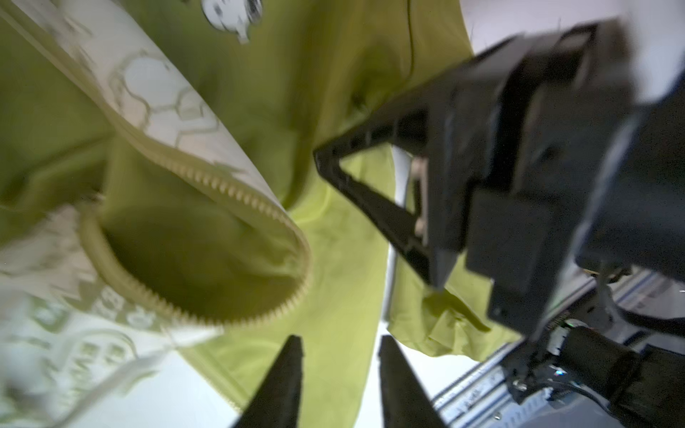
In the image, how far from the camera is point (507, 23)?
241 millimetres

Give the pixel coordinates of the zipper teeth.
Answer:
(237, 193)

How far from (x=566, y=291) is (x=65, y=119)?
1.734 ft

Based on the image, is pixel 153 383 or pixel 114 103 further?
pixel 153 383

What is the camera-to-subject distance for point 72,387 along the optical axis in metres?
0.128

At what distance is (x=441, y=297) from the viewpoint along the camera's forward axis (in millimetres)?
233

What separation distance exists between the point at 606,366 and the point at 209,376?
430 millimetres

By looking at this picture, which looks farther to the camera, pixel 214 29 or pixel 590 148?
pixel 214 29

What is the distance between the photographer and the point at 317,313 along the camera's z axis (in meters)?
0.212

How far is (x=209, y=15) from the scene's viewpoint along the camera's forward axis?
0.144m

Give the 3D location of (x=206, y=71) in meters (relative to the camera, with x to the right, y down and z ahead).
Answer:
(-0.086, -0.084, 0.151)

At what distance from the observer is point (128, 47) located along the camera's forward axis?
0.114 meters

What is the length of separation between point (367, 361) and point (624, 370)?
29.7cm

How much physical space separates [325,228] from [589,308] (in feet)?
1.334

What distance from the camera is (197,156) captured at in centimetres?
10.0

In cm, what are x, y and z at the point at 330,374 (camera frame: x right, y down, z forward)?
(-1.1, 14.2, 22.7)

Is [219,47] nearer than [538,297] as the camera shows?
No

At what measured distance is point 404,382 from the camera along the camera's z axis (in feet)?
0.219
